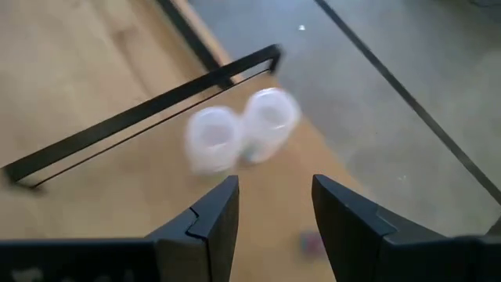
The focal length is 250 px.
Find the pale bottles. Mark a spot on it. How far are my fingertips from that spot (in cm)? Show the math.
Where the fingertips would meet: pixel (280, 184), depth ≈ 10.9 cm
Pale bottles: pixel (238, 128), depth ≈ 14.6 cm
Ahead = object depth − fingertip depth = 14.6 − 10.9 = 3.7 cm
Right of the fingertips ≈ -2.0 cm
Down from the fingertips ≈ -2.5 cm
Total distance = √(ahead² + right² + down²) = √(3.7² + (-2.0)² + (-2.5)²) = 4.9 cm
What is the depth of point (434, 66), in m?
1.759
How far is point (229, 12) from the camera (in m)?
1.584
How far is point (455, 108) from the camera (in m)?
1.656
